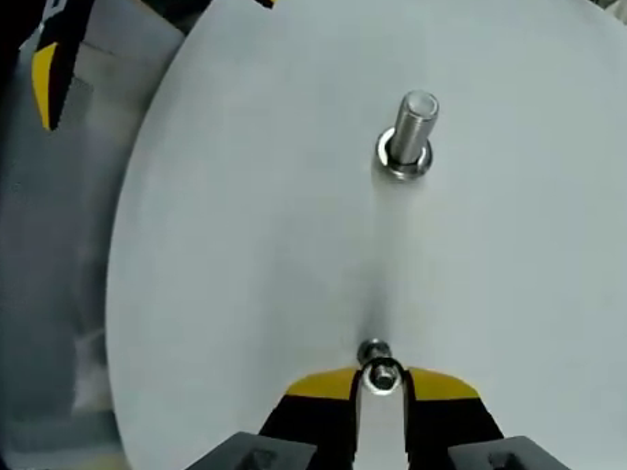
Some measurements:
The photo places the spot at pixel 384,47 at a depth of 8.0 inches.
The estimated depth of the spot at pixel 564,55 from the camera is 7.2 inches.
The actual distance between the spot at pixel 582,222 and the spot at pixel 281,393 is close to 10.0 inches.
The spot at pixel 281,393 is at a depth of 6.4 inches.
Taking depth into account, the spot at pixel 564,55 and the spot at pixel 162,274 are 17.5 inches apart.
